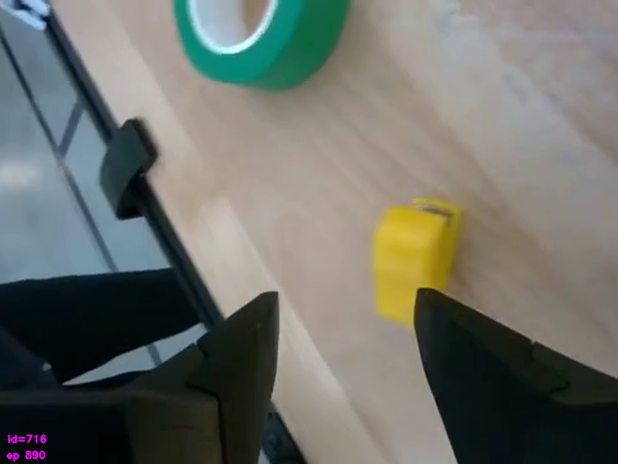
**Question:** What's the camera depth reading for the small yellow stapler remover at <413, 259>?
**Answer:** roughly 117mm

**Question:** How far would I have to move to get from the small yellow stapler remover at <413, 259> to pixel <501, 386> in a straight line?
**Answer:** roughly 53mm

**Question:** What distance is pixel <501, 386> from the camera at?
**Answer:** roughly 67mm

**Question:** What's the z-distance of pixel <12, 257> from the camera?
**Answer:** roughly 2705mm

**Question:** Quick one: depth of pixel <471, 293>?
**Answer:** roughly 130mm

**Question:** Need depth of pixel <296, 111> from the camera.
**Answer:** roughly 158mm

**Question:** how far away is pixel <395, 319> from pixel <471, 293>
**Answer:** roughly 25mm

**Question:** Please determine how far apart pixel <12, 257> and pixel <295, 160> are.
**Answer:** roughly 3217mm

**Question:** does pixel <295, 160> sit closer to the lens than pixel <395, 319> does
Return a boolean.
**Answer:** false

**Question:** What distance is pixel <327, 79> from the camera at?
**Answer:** roughly 148mm

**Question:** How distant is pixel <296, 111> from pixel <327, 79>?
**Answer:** roughly 18mm

